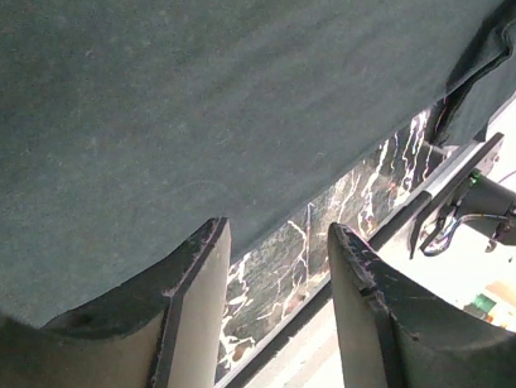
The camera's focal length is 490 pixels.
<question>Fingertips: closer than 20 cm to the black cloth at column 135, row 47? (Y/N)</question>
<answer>Y.</answer>
